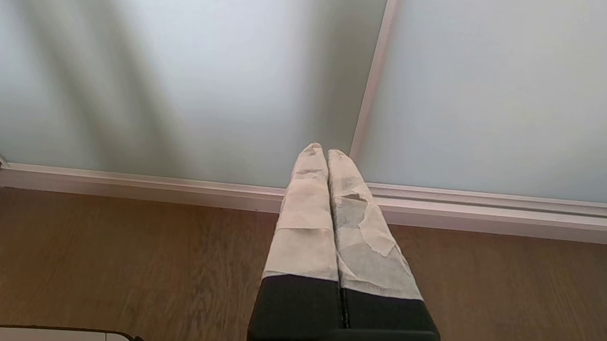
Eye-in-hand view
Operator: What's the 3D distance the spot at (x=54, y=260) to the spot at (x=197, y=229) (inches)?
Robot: 12.3 in.
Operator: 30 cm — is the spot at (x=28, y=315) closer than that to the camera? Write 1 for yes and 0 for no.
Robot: 0
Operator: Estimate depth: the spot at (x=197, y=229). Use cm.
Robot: 81.8 cm.
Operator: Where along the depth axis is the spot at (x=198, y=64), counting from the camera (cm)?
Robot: 55.5 cm.
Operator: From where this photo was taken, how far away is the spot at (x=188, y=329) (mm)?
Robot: 687 mm.
